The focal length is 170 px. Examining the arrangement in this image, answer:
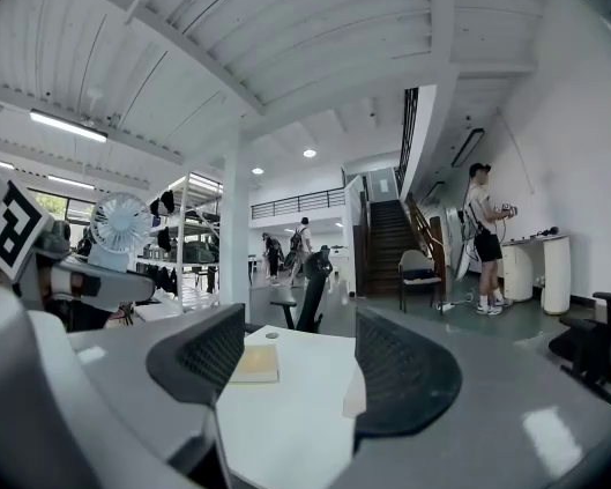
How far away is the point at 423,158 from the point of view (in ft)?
8.60

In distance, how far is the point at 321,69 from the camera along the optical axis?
1229 millimetres

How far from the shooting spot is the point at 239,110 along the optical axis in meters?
1.72

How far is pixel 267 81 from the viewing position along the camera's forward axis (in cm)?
133.9

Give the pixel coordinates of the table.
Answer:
[293,427]

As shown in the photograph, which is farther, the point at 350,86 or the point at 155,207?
the point at 155,207

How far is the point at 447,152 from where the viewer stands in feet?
8.63

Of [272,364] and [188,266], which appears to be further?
[188,266]

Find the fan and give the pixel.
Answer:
(120, 221)

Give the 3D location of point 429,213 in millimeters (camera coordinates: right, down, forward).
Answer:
(4342, -981, 5321)

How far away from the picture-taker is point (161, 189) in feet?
10.37

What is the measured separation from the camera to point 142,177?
3.01 metres

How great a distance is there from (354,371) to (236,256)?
1.59m

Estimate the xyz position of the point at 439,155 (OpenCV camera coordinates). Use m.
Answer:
(2.796, -1.734, 2.785)

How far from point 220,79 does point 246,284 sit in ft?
7.01

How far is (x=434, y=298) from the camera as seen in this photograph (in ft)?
7.71

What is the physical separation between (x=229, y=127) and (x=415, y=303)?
12.252ft

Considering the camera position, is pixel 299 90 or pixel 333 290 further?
pixel 333 290

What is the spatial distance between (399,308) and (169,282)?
286.3 centimetres
